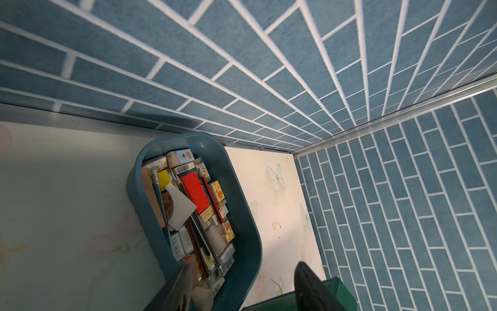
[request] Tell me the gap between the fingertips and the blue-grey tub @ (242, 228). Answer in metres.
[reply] Approx. 0.255m.
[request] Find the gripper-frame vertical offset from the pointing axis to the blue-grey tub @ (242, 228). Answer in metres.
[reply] Down 0.168m.
